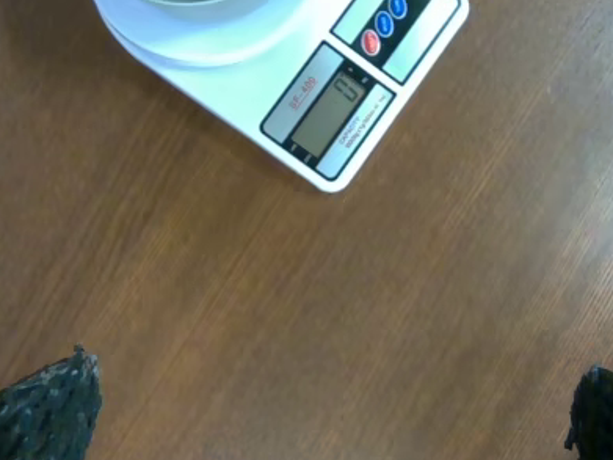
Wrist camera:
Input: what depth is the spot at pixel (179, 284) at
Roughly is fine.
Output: Around 32 cm.
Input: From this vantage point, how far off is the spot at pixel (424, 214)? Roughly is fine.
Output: The spot at pixel (424, 214) sits about 31 cm away.
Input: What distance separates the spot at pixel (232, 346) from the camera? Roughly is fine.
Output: Around 32 cm.
